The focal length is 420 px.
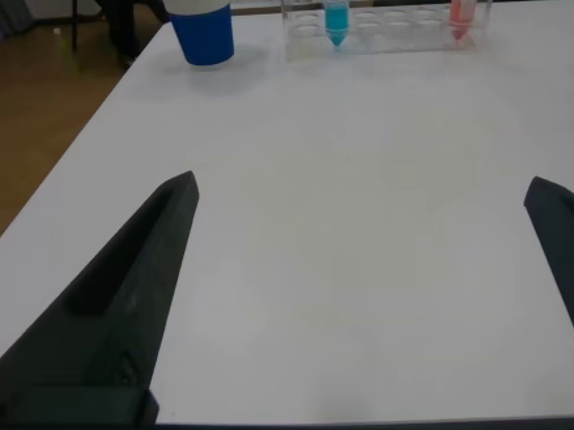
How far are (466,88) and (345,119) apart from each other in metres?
0.14

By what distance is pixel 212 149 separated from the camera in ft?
1.28

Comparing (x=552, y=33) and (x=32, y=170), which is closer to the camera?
(x=552, y=33)

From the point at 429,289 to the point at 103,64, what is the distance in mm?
2486

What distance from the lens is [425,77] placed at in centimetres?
45.1

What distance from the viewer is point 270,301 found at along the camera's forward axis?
26.5 cm

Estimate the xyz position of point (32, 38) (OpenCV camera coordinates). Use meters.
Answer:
(-1.565, -1.093, 2.713)

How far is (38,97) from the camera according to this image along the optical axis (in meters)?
2.12

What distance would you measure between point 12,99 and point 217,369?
2.37 m

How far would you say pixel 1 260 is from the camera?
31.7cm

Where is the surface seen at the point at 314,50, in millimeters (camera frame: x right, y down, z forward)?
(35, -203, 514)

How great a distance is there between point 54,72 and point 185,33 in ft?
7.29

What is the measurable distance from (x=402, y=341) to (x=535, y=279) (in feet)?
0.32

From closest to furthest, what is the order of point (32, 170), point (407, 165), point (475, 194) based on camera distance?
1. point (475, 194)
2. point (407, 165)
3. point (32, 170)

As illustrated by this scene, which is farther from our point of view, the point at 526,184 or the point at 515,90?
the point at 515,90

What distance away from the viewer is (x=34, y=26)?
2.87 metres

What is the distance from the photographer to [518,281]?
9.90 inches

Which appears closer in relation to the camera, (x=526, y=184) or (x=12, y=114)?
(x=526, y=184)

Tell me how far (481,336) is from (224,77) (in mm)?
392

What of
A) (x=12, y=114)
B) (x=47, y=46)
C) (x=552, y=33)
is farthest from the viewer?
(x=47, y=46)

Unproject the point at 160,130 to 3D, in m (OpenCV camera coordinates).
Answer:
(-0.123, -0.084, 0.424)

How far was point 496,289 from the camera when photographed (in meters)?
0.25

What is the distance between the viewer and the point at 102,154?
40.1 centimetres
